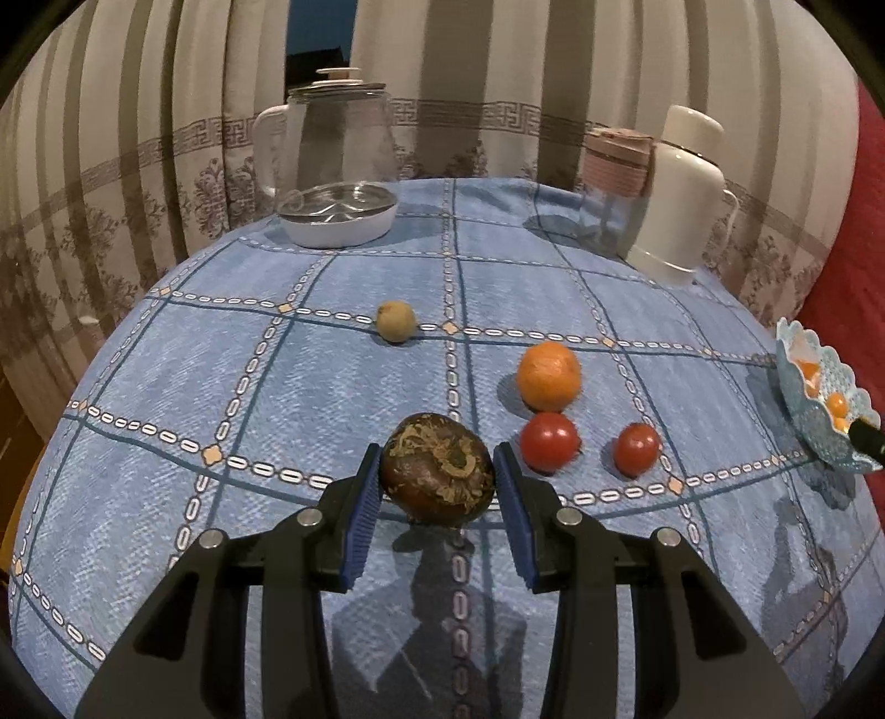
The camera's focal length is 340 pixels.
If a photographer sorted just the dark brown fruit @ (437, 470) and the orange fruit @ (548, 375) into near and far layers, would the dark brown fruit @ (437, 470) go in the foreground or the background?
Answer:
The foreground.
In a nearest-first ordering of the dark brown fruit @ (437, 470) and the orange fruit @ (548, 375) by distance from the camera, would placing the orange fruit @ (548, 375) second be correct or wrong?
Answer:
Correct.
